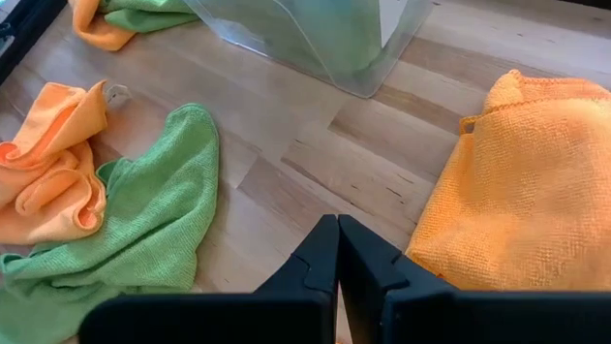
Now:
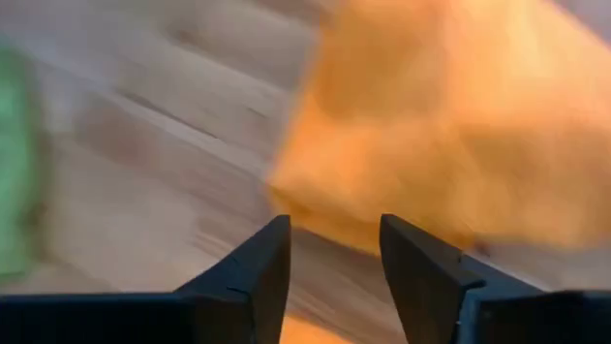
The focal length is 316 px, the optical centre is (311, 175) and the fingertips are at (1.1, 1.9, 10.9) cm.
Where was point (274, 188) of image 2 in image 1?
[419, 257]
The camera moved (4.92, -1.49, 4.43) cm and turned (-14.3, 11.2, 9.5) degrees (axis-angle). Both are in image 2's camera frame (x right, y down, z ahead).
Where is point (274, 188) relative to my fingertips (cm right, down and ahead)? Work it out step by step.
Same point in image 1: (419, 257)
Lens distortion: small
Corrected for the turn = (419, 257) rotated by (14.3, -11.2, -9.5) degrees = (356, 162)
Disparity in x = 356 - 274 = 82 px
Pixels from centre = 356 - 311 = 45 px
Depth = (focal length * move right - pixels from centre * move ahead) / disparity = (316 * 4.92 - 45 * 4.43) / 82 = (1554.72 - 199.35) / 82 = 1355.37 / 82 = 16.5 cm
Right of the camera = (x - centre x) * depth / focal length = (274 - 311) * 16.5 / 316 = -1.9 cm
Down from the camera = (y - centre y) * depth / focal length = (188 - 175) * 16.5 / 316 = 0.7 cm
From the fingertips = (right, down, depth) - fingertips = (-1.9, 0.7, 16.5) - (1.1, 1.9, 10.9) = (-3.0, -1.2, 5.6) cm
Between the fingers? no
